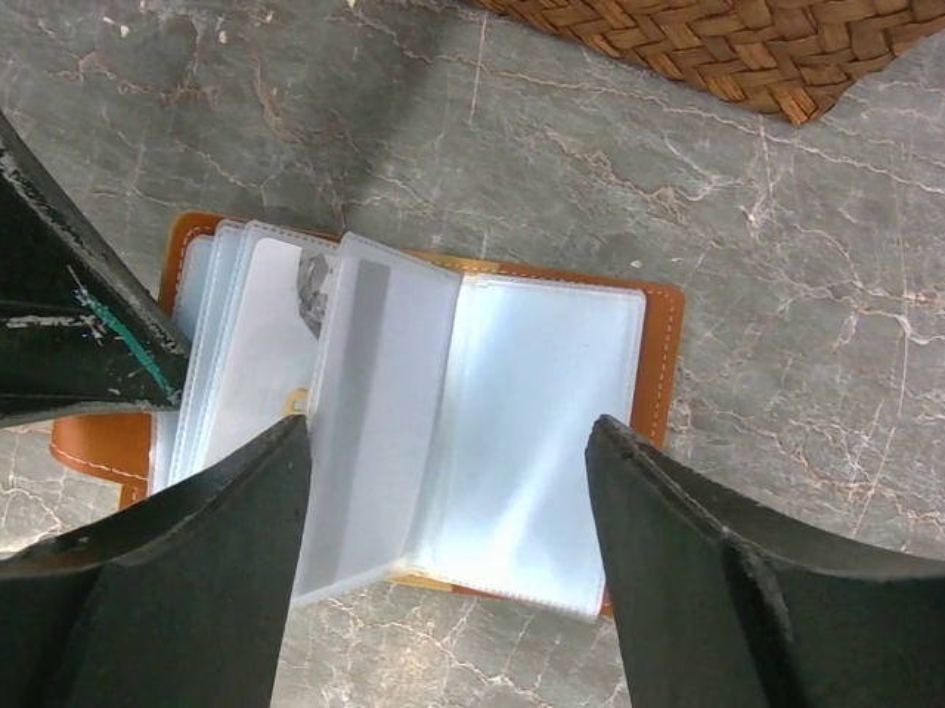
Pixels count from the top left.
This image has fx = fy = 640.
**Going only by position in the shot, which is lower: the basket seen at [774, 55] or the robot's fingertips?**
In the shot, the robot's fingertips appear lower than the basket seen at [774, 55].

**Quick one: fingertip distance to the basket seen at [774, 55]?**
That's about 5.0 in.

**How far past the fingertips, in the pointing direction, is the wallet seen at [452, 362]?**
That'd be 1.6 in.

